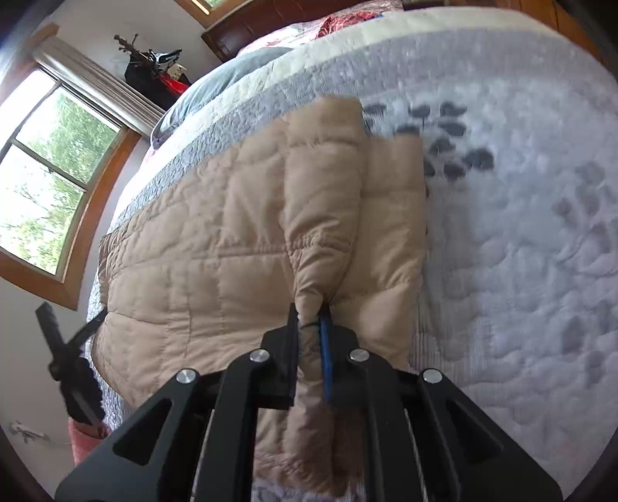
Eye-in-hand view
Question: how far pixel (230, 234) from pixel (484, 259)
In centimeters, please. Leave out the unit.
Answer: 16.5

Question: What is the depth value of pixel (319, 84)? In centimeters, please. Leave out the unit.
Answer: 24.6

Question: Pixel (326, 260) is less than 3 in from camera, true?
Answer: No.

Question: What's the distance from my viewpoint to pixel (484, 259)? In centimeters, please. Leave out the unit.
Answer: 10.7

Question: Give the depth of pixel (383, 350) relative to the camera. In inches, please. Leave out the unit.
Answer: 3.8

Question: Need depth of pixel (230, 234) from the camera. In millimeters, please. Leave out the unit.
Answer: 161

